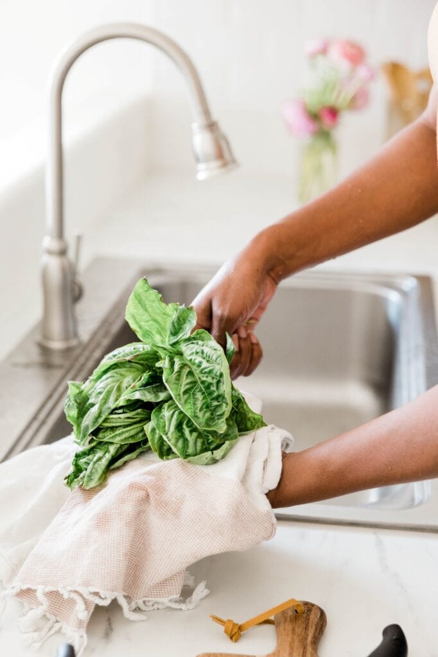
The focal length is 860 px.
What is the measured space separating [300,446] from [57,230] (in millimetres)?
503

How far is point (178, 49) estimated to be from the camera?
1117mm

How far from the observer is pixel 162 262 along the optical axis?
1622 millimetres

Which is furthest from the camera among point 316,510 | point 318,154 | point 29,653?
point 318,154

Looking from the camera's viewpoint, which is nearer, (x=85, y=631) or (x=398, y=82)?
(x=85, y=631)

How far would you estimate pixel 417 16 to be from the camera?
84.0 inches

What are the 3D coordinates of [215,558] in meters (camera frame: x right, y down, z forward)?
(0.00, 0.22, 0.81)

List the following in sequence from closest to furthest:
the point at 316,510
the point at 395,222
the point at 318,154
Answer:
the point at 316,510 → the point at 395,222 → the point at 318,154

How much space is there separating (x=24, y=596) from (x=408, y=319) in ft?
2.97

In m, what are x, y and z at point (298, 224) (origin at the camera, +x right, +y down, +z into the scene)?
(0.09, -0.12, 1.03)

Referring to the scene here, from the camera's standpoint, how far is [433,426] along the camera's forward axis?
687mm

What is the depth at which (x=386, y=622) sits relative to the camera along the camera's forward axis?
2.37ft

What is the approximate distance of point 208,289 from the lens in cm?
98

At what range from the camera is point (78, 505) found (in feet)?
2.47

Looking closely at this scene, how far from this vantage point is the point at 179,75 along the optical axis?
7.45 feet

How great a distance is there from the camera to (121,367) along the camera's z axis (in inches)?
31.8

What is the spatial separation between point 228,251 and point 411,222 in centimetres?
68

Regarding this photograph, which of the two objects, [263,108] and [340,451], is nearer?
[340,451]

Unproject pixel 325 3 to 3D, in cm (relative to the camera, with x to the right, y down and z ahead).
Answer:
(27, -81, 215)

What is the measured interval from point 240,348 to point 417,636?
412 mm

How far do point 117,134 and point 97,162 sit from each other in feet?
0.64

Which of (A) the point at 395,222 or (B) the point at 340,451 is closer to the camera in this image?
(B) the point at 340,451

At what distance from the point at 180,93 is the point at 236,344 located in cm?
143
